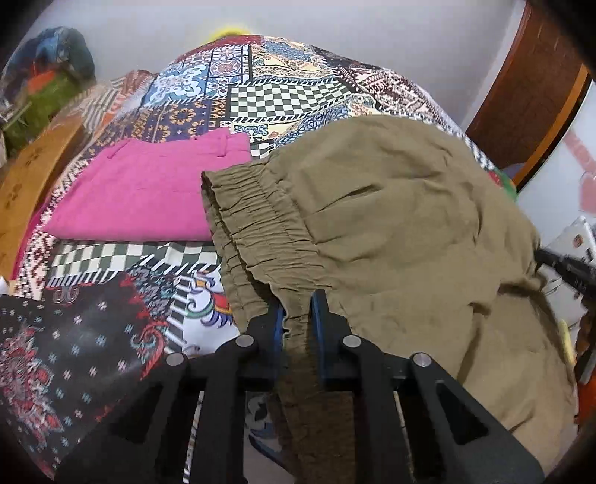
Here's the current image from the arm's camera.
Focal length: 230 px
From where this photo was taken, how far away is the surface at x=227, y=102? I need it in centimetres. 31.6
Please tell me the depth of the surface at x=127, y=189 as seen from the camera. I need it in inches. 7.0
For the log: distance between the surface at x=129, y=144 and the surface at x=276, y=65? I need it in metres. 0.315
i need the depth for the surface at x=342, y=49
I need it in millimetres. 1035
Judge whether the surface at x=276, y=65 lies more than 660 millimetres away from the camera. no
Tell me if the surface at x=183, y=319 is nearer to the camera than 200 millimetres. yes
